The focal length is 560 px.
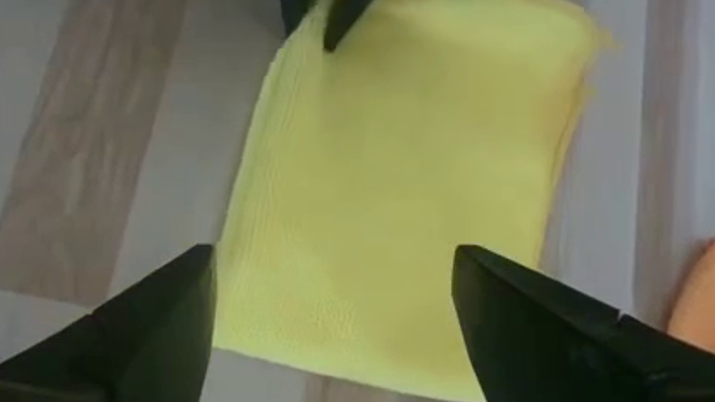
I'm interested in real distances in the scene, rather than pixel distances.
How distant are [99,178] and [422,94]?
0.494 feet

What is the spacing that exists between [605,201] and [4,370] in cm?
31.7

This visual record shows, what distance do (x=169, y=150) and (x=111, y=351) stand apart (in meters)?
0.174

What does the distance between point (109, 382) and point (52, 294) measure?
16.9 cm

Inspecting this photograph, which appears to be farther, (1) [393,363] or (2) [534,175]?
(2) [534,175]

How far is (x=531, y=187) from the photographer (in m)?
0.287

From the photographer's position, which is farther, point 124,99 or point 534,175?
point 534,175

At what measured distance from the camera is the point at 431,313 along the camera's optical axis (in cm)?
26.2

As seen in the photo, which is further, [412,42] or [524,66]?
[524,66]

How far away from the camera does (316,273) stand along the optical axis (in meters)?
0.242

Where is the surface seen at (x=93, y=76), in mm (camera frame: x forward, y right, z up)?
(214, -107, 50)

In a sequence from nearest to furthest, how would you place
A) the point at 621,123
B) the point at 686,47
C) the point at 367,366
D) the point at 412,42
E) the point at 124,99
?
the point at 124,99
the point at 367,366
the point at 412,42
the point at 621,123
the point at 686,47

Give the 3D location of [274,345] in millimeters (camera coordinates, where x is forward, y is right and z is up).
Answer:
(231, -35, -59)

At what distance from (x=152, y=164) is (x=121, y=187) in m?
0.015

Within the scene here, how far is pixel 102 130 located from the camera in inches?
8.39

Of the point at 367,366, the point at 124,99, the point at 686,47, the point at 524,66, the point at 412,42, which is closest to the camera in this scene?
the point at 124,99

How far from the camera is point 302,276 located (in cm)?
23.9

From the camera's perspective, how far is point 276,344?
23.2cm

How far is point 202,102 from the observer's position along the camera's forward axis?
0.232 meters

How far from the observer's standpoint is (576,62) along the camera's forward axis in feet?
1.003

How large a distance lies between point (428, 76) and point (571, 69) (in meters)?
0.085

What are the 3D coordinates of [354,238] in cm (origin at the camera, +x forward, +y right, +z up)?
(25.0, -0.2, -1.6)

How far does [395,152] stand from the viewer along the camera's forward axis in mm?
261
